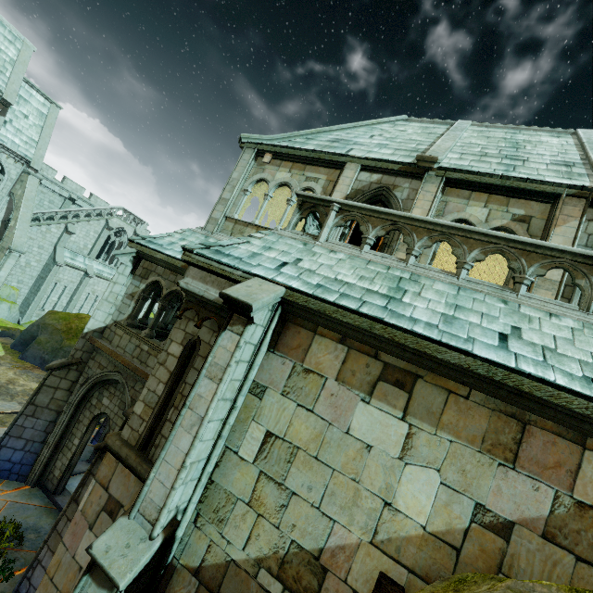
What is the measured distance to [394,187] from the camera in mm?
9219

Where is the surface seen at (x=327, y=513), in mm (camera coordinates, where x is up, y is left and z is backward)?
(-3326, -475, -4539)

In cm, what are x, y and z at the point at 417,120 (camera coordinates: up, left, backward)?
(849, -585, -1434)

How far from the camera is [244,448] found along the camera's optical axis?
524cm

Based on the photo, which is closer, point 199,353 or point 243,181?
point 199,353

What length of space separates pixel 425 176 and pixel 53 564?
1277 centimetres

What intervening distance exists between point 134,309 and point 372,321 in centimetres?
858

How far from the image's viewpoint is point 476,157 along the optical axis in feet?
31.3

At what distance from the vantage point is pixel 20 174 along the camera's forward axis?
80.7 ft

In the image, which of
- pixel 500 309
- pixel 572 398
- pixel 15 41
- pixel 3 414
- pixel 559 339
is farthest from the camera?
pixel 15 41

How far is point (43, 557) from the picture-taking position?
21.3 ft

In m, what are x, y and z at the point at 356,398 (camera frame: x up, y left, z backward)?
(-1.68, -0.98, -4.88)

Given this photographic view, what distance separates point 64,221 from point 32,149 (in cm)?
646

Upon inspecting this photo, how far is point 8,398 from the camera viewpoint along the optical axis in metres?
14.1

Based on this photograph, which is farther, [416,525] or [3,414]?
[3,414]

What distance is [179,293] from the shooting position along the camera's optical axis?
9.66m

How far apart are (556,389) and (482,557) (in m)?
2.37

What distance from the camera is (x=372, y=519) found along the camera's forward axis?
4336 millimetres

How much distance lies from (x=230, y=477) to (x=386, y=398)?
305cm

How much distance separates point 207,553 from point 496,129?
17132mm

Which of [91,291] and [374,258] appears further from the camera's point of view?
[91,291]

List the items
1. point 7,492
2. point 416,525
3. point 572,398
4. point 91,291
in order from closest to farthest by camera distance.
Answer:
point 572,398 < point 416,525 < point 7,492 < point 91,291

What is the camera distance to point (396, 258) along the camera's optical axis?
6.30 metres
